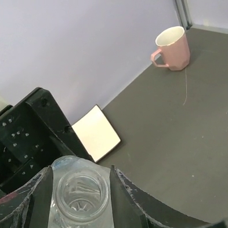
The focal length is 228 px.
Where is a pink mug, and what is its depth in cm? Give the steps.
Pixel: (172, 47)
Edge pixels: (170, 27), (170, 69)
Size in the image = 69 - 27 = 42 px
Actual size: about 12.3 cm
Distance from the camera = focal length * actual size / size in the image = 228 * 12.3 / 42 = 66.8 cm
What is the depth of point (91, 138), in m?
0.738
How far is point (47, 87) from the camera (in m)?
0.748
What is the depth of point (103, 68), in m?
0.801
